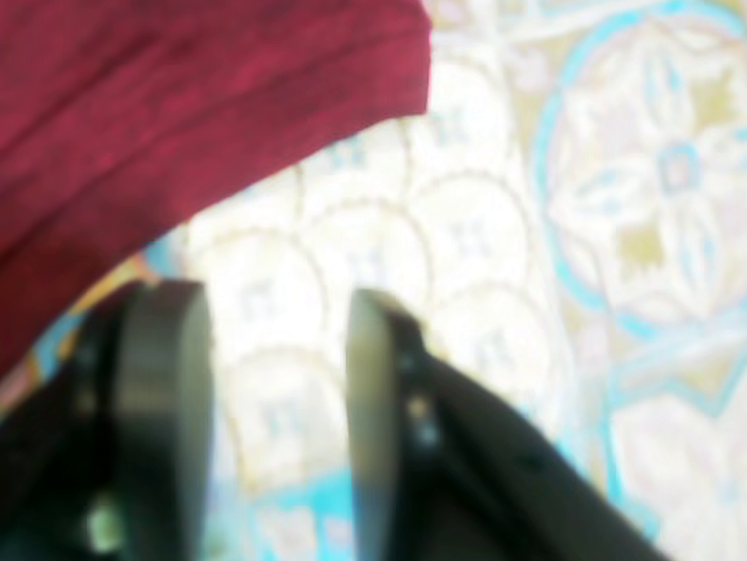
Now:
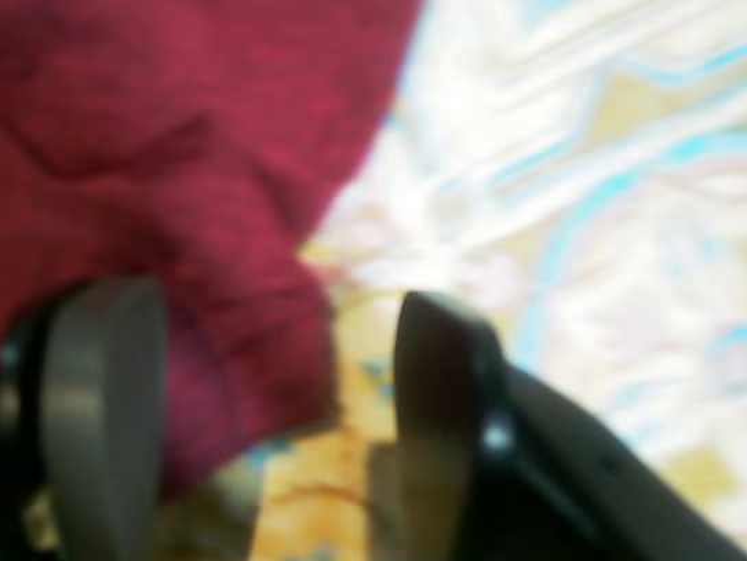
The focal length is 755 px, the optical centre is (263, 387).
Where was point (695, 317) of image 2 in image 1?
[656, 131]
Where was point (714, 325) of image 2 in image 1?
[667, 140]
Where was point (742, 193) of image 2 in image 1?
[700, 48]
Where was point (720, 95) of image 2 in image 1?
out of view
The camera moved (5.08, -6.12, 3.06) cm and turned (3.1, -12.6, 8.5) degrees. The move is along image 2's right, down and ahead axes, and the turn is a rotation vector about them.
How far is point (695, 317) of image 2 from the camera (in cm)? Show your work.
Same point in image 1: (656, 131)
Lens distortion: small
With the camera's turn undone = (656, 131) rotated by (-3.1, 12.6, -8.5) degrees = (838, 66)
Parallax in y = 66 - 317 = -251 px
Pixels from centre = 66 - 387 = -321 px
Depth = (focal length * move down - pixels from centre * move ahead) / parallax = (755 * (-6.12) - (-321) * 3.06) / (-251) = (-4620.6 - (-982.26)) / (-251) = -3638.34 / (-251) = 14.5 cm
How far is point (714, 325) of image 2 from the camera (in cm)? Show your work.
Same point in image 1: (667, 140)
Lens distortion: small
With the camera's turn undone = (667, 140) rotated by (-3.1, 12.6, -8.5) degrees = (854, 73)
Parallax in y = 73 - 325 = -252 px
Pixels from centre = 73 - 387 = -314 px
Depth = (focal length * move down - pixels from centre * move ahead) / parallax = (755 * (-6.12) - (-314) * 3.06) / (-252) = (-4620.6 - (-960.84)) / (-252) = -3659.76 / (-252) = 14.5 cm
